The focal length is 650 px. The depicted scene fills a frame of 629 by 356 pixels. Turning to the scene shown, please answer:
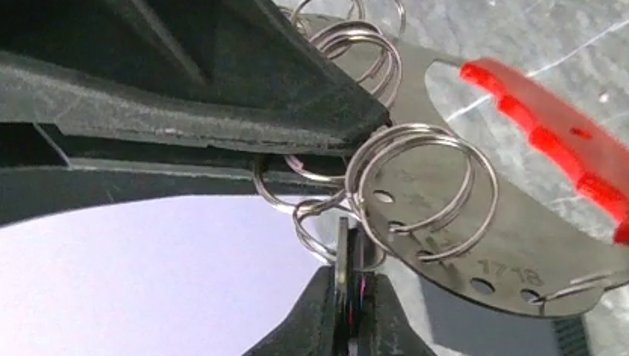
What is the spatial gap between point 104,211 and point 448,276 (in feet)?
2.292

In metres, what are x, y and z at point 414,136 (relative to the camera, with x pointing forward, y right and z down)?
(0.132, 0.021, -0.008)

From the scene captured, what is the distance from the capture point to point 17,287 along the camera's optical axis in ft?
2.328

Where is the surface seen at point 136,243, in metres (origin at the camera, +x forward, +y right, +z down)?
(0.760, -0.198, 0.075)

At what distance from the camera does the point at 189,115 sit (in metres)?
0.129

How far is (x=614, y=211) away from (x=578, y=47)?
21.0 centimetres

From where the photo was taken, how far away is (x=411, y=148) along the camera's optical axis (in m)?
0.134

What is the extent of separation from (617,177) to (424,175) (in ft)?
0.174

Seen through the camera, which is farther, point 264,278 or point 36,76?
point 264,278

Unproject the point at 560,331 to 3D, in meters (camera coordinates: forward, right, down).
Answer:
(0.365, 0.145, 0.090)

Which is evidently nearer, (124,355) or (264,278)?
(124,355)

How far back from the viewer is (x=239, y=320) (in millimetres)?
731

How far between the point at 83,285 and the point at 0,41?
62.1cm

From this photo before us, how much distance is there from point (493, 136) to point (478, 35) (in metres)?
0.064

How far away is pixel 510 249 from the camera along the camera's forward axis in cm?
12.7

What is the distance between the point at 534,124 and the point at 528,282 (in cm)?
6.1

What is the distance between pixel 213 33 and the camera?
14.8 cm

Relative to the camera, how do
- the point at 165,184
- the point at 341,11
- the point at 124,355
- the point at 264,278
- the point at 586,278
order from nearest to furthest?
the point at 586,278 → the point at 165,184 → the point at 341,11 → the point at 124,355 → the point at 264,278

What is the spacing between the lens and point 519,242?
0.420ft

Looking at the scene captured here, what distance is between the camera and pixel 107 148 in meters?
0.142

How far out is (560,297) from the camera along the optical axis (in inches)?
4.79

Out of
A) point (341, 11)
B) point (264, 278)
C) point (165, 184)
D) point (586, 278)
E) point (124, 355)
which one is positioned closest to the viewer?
point (586, 278)

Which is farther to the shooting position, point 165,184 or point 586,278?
point 165,184
